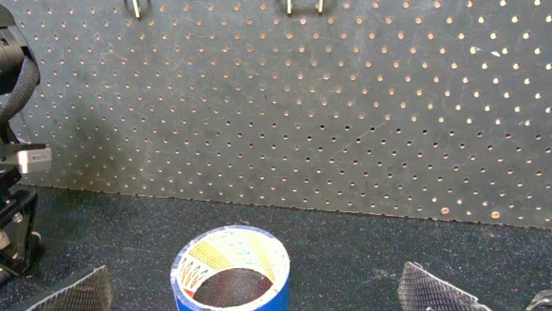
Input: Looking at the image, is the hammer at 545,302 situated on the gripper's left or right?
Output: Right
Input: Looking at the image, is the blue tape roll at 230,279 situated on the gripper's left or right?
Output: Left
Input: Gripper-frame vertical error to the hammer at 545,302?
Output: 14.0 cm down
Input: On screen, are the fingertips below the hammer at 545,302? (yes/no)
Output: No
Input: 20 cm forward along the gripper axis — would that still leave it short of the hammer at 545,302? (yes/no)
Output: No
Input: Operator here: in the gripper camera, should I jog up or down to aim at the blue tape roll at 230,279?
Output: Down
